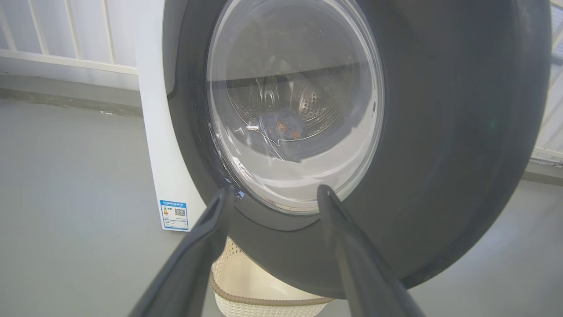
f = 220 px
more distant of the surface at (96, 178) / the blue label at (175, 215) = the surface at (96, 178)
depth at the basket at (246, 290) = 50.7 centimetres
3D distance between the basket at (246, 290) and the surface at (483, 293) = 67.8 centimetres
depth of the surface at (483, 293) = 59.1 centimetres
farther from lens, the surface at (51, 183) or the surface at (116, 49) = the surface at (116, 49)
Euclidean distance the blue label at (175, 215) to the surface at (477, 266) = 95.2 centimetres
